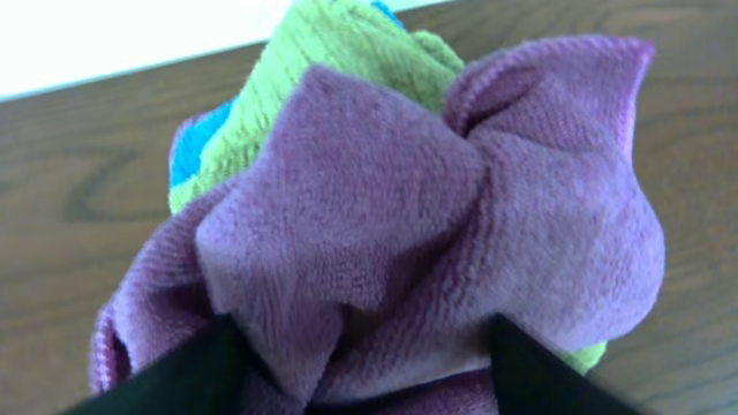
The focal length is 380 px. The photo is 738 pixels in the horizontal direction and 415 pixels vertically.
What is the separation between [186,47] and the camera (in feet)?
0.845

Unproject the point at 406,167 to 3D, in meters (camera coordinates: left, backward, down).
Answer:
(-0.008, -0.077, -0.008)

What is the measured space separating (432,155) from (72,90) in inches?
10.92

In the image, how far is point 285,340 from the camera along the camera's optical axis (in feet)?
0.254

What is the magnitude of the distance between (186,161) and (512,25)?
0.780 feet

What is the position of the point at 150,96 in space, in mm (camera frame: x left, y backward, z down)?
(142, -245, -72)

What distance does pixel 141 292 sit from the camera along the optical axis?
0.078 m

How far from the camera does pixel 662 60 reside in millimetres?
258

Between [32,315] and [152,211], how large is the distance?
79 millimetres

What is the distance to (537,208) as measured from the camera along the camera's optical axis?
83mm

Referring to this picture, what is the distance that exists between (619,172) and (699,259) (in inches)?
6.99

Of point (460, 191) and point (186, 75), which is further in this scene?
point (186, 75)

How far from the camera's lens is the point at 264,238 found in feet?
0.233

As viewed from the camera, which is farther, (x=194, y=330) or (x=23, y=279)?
(x=23, y=279)

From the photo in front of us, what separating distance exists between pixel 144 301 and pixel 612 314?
112mm

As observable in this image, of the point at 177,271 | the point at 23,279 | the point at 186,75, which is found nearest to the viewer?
the point at 177,271

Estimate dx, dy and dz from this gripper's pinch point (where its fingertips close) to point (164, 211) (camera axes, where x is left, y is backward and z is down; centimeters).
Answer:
(11.8, -12.3, -3.1)

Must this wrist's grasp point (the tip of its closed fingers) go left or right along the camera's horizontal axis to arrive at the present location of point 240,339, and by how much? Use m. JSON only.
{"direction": "left", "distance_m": 0.028}

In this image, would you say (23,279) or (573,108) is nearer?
(573,108)

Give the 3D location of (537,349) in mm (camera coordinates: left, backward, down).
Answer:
(-33, -71, 28)

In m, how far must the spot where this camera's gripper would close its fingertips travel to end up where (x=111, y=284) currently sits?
0.177

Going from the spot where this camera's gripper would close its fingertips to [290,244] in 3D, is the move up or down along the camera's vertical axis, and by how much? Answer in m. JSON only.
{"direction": "up", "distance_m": 0.027}

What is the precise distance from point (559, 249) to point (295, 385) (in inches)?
2.61

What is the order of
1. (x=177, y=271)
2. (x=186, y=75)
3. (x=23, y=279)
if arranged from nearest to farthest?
1. (x=177, y=271)
2. (x=23, y=279)
3. (x=186, y=75)

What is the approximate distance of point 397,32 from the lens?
0.129 m

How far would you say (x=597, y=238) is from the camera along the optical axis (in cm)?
8.8

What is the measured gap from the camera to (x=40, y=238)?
21.2 cm
